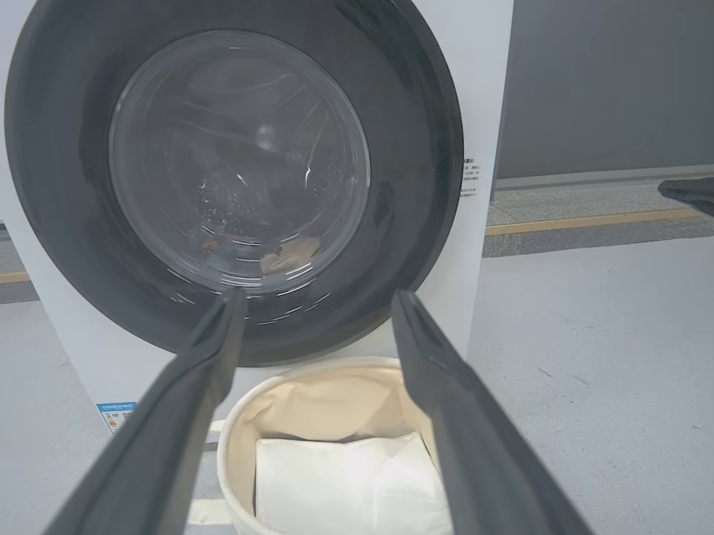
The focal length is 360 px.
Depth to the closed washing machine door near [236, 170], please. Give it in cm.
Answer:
48.3 centimeters
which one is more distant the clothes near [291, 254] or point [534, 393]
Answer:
point [534, 393]
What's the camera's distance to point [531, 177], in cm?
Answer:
159.1 centimeters
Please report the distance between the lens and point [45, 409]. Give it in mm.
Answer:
742 millimeters
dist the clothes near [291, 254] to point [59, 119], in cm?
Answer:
31.8 centimeters
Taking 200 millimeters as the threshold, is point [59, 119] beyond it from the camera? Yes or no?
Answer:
yes
